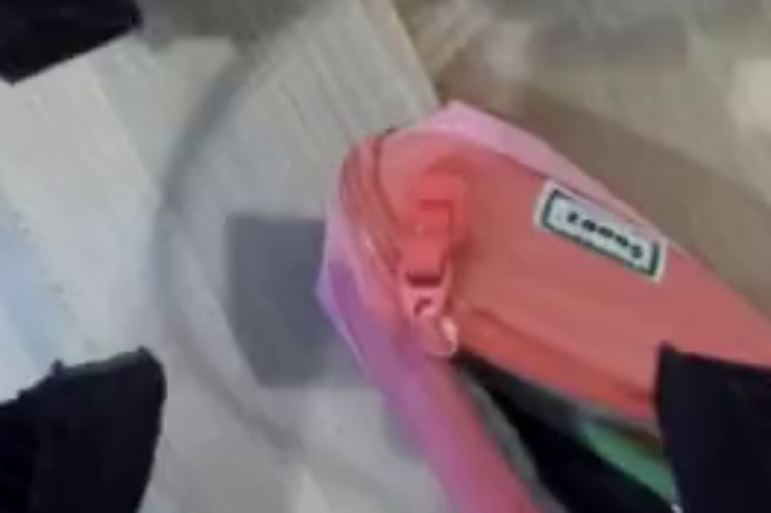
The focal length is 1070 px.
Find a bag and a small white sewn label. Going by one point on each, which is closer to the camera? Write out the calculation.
Bag: at (511, 294), depth: about 24.8 cm
Small white sewn label: at (570, 215), depth: about 28.1 cm
Comparison: 24.8 < 28.1
Closer: bag
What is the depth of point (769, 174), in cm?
31.3
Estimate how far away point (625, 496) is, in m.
0.309
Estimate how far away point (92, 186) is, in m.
0.338
